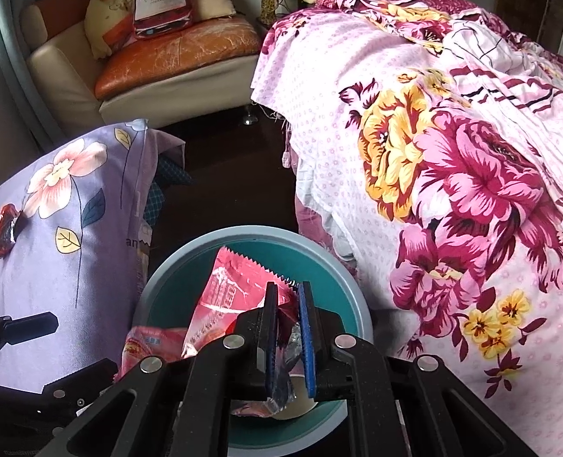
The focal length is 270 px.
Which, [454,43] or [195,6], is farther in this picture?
[195,6]

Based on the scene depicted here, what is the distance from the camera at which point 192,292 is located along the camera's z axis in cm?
30.4

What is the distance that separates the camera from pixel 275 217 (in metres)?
0.870

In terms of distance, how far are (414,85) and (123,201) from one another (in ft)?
1.180

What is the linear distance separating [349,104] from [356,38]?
0.144 metres

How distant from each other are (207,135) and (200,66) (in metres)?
0.357

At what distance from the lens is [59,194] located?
25.3cm

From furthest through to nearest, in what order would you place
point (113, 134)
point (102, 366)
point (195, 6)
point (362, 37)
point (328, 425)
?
point (195, 6) → point (113, 134) → point (362, 37) → point (328, 425) → point (102, 366)

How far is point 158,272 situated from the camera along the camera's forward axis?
262 mm

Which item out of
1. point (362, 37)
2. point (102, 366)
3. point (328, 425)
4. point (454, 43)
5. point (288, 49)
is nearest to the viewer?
point (102, 366)

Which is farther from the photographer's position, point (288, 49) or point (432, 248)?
point (288, 49)

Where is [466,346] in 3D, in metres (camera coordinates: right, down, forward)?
(0.136, 0.088, 0.148)

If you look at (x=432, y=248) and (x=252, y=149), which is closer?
(x=432, y=248)

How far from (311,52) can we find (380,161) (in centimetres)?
21.4

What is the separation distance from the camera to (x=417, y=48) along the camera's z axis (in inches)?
11.10

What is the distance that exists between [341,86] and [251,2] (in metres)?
1.346

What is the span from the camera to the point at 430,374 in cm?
6.0

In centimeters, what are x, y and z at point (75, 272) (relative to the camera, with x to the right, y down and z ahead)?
(-20.3, 4.4, 20.3)

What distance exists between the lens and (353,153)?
281 millimetres

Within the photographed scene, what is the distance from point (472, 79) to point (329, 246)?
13.29 inches

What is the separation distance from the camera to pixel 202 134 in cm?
109.1

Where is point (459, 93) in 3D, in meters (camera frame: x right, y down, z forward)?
(0.201, -0.153, 0.225)

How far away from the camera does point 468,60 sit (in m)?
0.208
